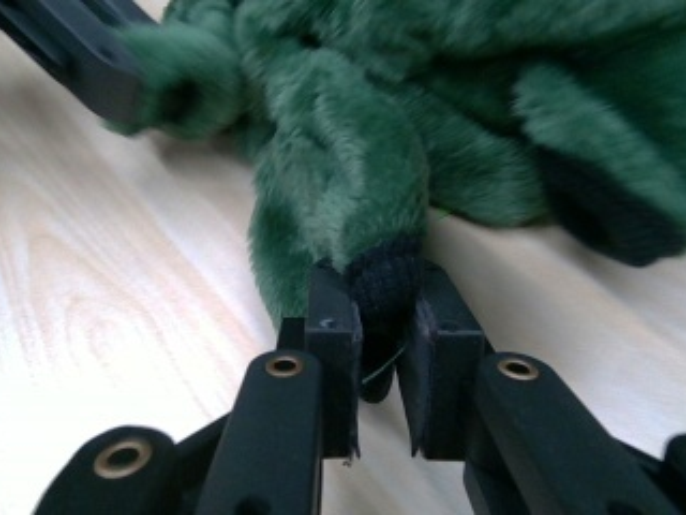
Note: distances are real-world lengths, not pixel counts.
the spot at pixel (x=159, y=234) to the spot at pixel (x=236, y=80) dist: 59 mm
the spot at pixel (x=146, y=164) behind the spot at pixel (x=236, y=80) (depth): 34 mm
nearer the camera, the spot at pixel (x=159, y=234) or the spot at pixel (x=421, y=460): the spot at pixel (x=421, y=460)
